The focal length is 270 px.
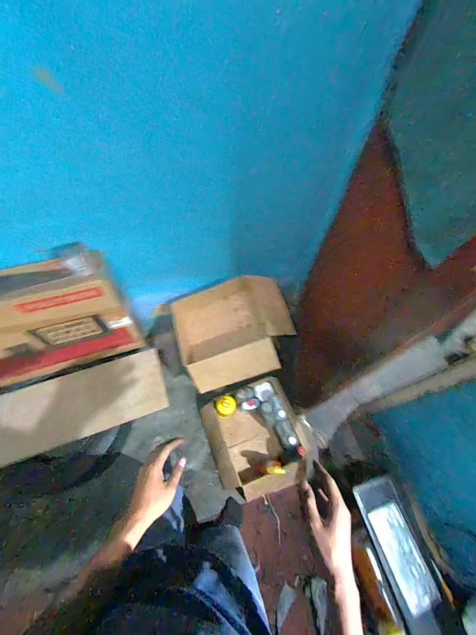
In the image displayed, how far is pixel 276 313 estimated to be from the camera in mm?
1383

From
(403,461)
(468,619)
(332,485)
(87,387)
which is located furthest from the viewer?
(87,387)

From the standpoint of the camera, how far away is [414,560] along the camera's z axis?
873mm

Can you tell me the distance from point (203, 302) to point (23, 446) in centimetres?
101.0

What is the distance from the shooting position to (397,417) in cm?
117.3

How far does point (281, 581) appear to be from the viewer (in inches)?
44.89

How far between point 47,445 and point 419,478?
5.101 ft

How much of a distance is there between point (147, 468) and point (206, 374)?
2.700 feet

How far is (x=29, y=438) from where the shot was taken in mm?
1182

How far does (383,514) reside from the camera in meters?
0.940

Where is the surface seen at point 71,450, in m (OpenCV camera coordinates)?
(-0.709, 0.566, 1.166)

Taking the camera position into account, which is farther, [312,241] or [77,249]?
[312,241]

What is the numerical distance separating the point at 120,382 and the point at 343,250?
122.1 centimetres

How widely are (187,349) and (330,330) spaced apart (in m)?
0.741

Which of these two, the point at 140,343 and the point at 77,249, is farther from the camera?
the point at 140,343

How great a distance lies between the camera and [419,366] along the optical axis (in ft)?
3.531

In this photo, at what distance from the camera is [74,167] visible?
2.778ft

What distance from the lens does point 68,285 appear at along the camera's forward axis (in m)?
0.997

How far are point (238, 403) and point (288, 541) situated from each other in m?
0.619

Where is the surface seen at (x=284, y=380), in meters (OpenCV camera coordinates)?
(0.235, 0.318, 1.387)

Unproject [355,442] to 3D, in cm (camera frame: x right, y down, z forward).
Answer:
(58.4, 62.3, 136.4)

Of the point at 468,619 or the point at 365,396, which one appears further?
the point at 365,396

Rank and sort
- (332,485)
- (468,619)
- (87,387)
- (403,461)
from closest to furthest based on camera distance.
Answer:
(332,485) → (468,619) → (403,461) → (87,387)
